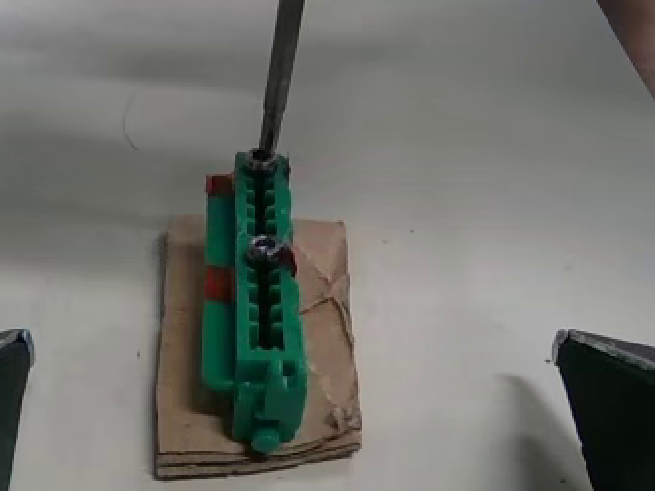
By my estimate, the green holder at pixel (x=256, y=299) is 10.2 cm from the camera.
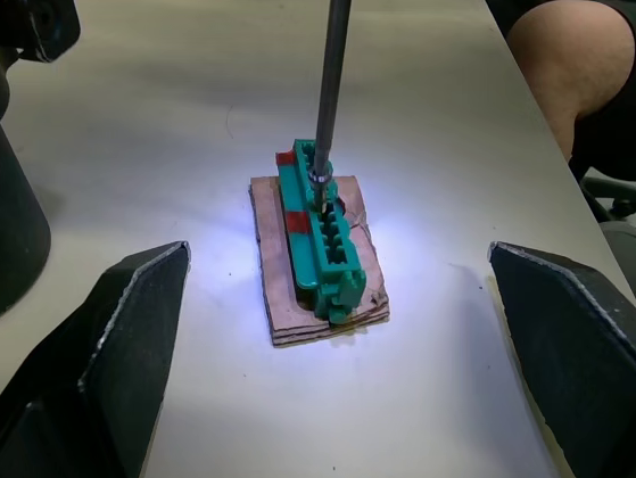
By my estimate, the green slotted holder at pixel (x=324, y=237) is 9.7 cm from the camera.
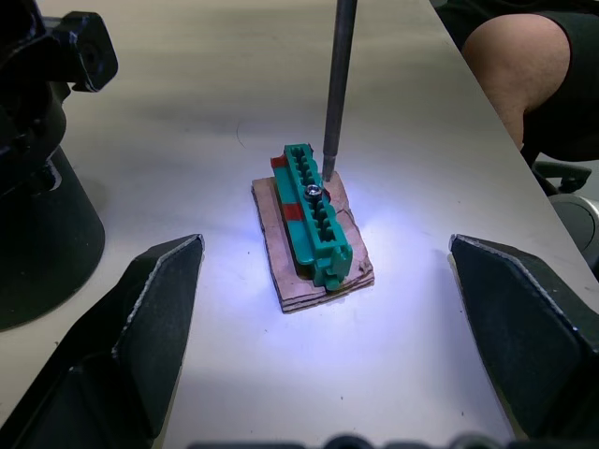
By my estimate, the surface at (x=273, y=434) is 7.6 cm from the camera.
